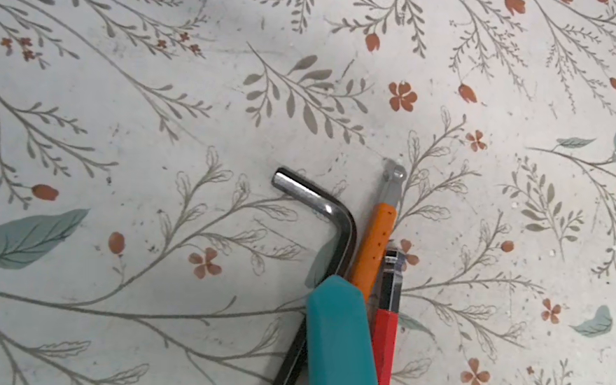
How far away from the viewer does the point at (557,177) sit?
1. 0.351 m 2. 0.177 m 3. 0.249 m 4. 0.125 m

3

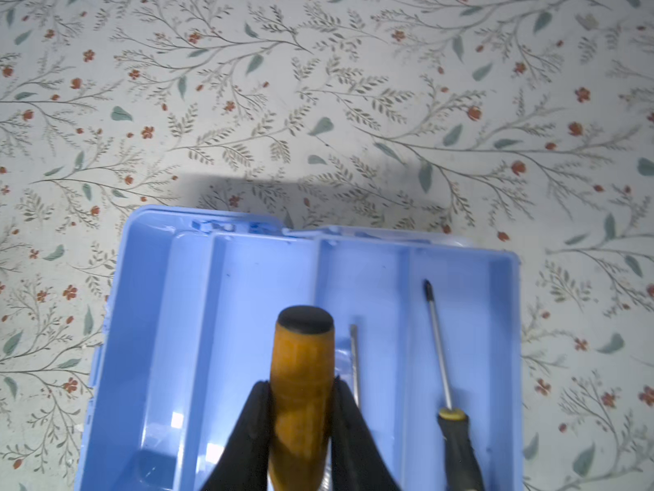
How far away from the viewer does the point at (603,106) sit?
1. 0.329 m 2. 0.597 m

1

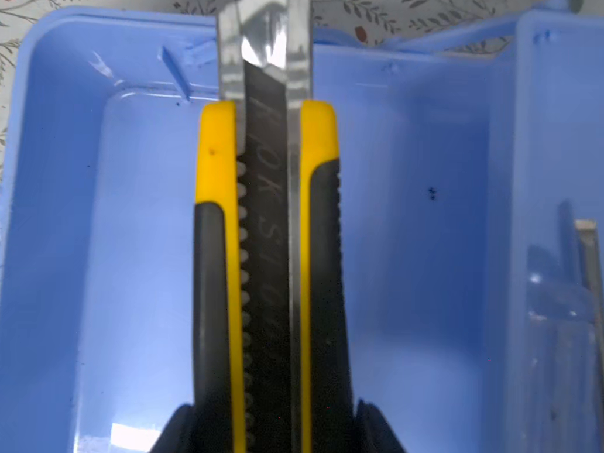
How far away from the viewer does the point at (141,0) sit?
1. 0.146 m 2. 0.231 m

2

